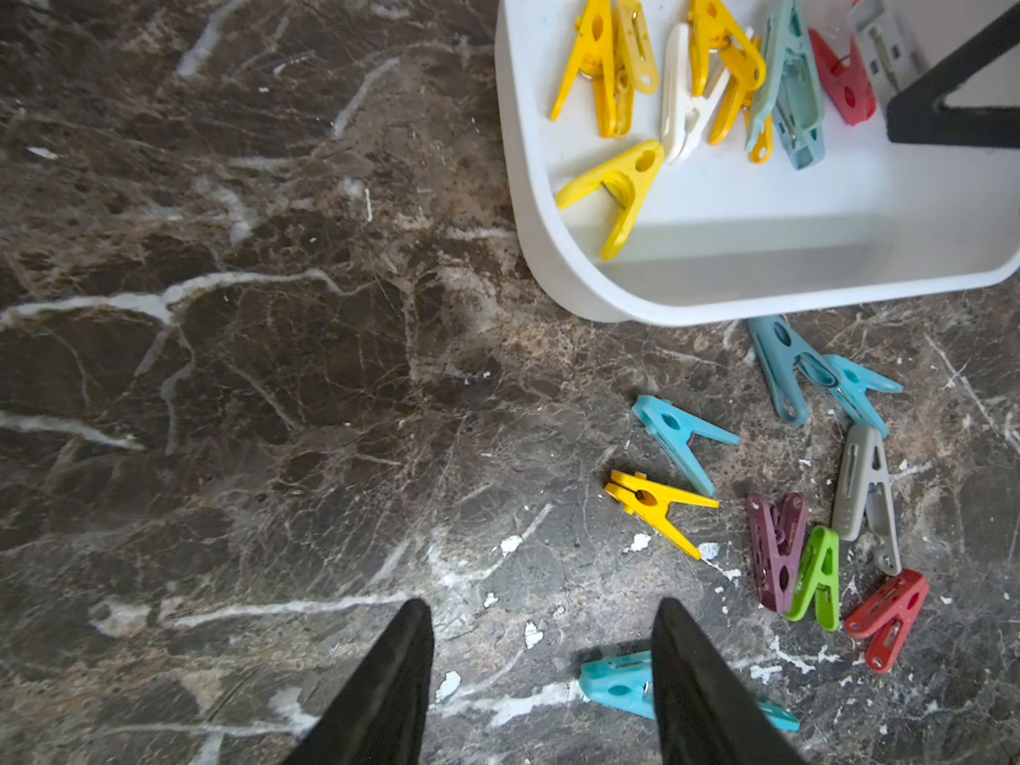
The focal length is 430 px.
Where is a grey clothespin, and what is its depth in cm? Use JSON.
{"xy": [862, 495], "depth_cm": 22.6}
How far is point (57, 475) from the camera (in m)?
0.14
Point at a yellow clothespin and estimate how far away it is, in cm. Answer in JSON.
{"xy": [645, 498], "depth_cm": 20.0}
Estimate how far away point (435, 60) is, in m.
0.18
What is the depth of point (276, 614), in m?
0.16
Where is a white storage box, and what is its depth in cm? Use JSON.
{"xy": [896, 221], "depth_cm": 24.2}
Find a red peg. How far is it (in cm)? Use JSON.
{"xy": [887, 614], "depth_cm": 23.2}
